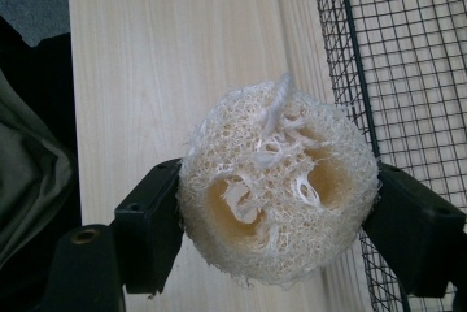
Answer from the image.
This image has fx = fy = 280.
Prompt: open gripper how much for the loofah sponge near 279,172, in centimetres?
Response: roughly 5 cm

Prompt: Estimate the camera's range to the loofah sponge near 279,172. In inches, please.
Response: That's 3 in.

